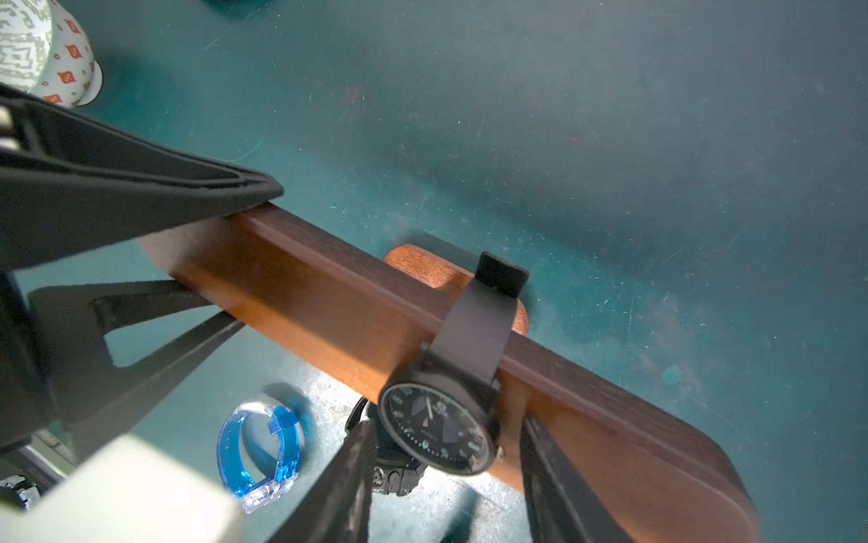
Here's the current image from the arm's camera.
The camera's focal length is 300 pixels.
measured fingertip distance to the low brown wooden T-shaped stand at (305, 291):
0.069 metres
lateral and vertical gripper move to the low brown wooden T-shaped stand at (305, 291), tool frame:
0.052 metres left; 0.029 metres up
